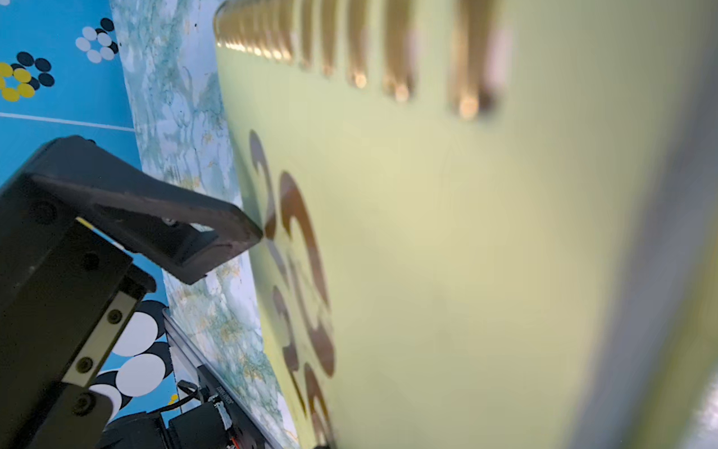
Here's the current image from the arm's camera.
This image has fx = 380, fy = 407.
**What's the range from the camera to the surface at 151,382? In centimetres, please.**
About 71.9 cm

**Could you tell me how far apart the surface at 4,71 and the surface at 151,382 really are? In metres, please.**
About 0.507 m

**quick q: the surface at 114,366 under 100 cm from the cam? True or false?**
True

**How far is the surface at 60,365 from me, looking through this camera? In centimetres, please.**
About 14.8 cm

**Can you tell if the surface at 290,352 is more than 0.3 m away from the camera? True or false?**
False

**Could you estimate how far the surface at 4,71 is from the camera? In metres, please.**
About 0.560 m

